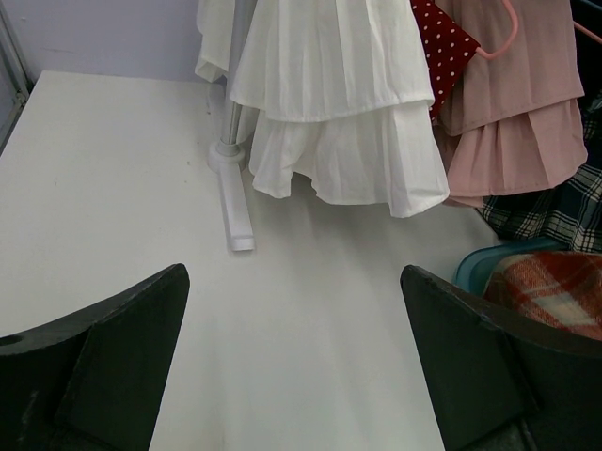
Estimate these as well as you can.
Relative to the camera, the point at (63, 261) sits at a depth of 418 mm.
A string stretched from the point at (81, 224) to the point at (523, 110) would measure 494 mm.
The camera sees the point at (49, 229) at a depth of 441 mm.
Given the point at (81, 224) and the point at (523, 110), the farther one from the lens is the point at (81, 224).
